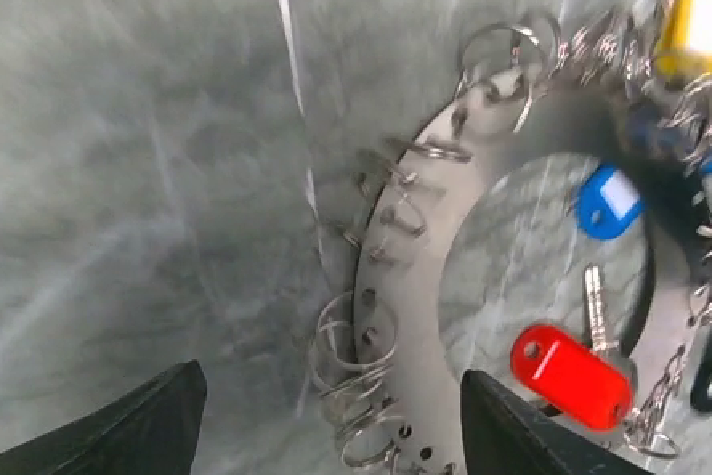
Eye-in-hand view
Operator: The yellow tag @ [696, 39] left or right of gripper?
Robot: right
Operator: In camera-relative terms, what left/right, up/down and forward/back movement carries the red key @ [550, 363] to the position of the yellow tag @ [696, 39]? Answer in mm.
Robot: right: 45 mm, up: 104 mm and back: 7 mm
